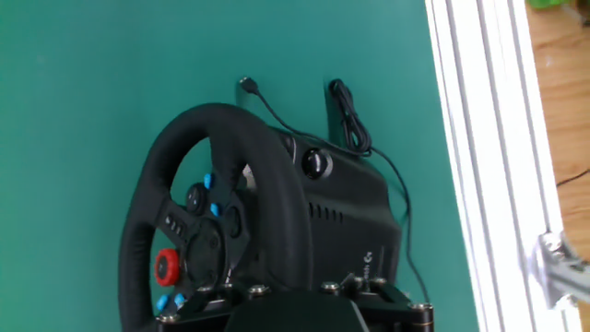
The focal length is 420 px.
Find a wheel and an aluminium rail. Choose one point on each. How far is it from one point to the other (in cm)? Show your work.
Wheel: at (241, 212), depth: about 33.6 cm
Aluminium rail: at (494, 158), depth: about 54.8 cm
Offset across the image: about 30.7 cm
Depth offset = 54.8 - 33.6 = 21.2 cm
Total distance = sqrt(offset across the image^2 + depth offset^2) = sqrt(30.7^2 + 21.2^2) = 37.3 cm
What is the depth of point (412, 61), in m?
0.544
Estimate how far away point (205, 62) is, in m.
0.542
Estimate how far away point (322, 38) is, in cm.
54.3
